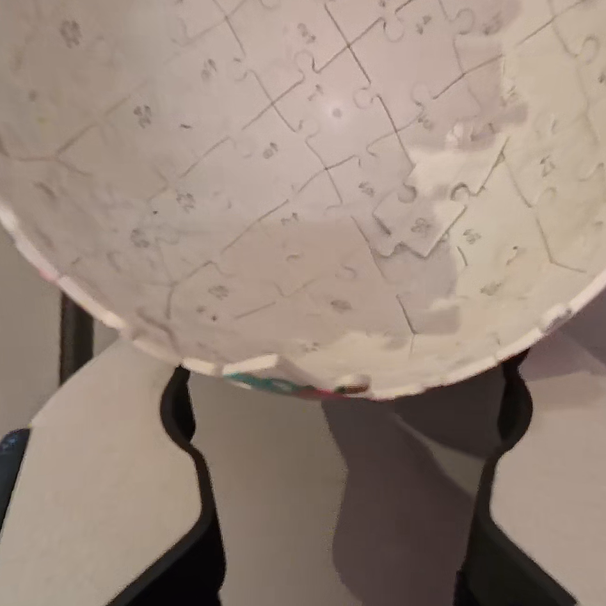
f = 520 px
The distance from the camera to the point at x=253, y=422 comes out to 20cm.
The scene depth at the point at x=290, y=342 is 11cm.
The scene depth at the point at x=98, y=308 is 8cm.
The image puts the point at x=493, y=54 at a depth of 13cm.
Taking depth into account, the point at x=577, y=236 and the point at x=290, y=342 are 6cm apart.
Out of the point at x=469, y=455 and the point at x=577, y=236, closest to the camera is the point at x=577, y=236.
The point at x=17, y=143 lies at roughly 9cm from the camera.
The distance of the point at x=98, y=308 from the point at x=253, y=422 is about 13cm.
